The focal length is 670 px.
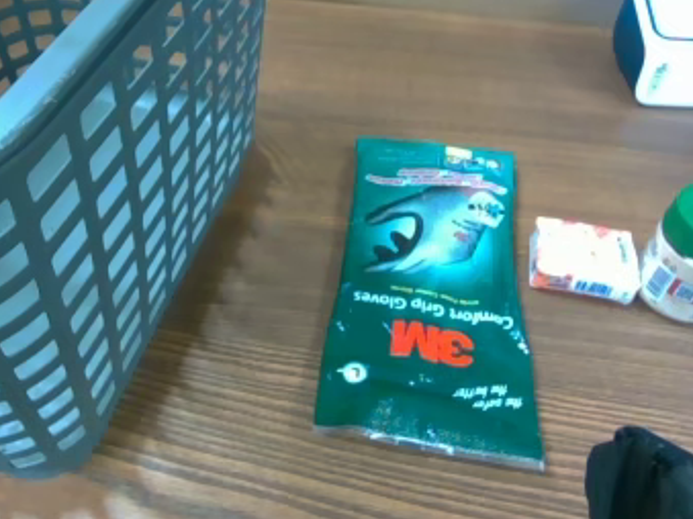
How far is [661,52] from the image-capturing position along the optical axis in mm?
650

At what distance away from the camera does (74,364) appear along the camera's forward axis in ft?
1.02

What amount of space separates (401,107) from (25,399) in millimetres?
473

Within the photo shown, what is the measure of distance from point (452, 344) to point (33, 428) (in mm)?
267

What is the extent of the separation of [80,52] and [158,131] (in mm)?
106

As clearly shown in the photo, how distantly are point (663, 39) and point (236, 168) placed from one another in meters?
0.44

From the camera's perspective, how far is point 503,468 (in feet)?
1.39

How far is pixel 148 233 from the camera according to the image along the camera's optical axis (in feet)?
1.17

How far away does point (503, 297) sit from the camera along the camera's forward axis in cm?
49.0

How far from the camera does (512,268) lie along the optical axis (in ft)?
1.67

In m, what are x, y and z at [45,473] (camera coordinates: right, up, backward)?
(-0.173, -0.123, -0.374)

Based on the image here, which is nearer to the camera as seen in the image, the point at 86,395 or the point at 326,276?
the point at 86,395

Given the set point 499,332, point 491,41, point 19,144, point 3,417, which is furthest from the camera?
point 491,41

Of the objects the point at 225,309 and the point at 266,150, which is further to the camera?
the point at 266,150

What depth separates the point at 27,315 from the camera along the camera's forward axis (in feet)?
0.83

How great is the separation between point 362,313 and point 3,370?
0.847ft

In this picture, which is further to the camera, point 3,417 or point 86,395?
point 86,395

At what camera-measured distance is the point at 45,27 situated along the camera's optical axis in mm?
530

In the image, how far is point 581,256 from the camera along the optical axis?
1.666 ft

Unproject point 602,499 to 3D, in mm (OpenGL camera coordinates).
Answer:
(37, -35, -102)

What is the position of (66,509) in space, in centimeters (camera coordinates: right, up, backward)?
(-16.4, -14.6, -38.1)

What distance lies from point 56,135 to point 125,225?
102mm

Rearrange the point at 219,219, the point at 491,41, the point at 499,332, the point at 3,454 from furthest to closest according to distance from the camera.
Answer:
1. the point at 491,41
2. the point at 219,219
3. the point at 499,332
4. the point at 3,454
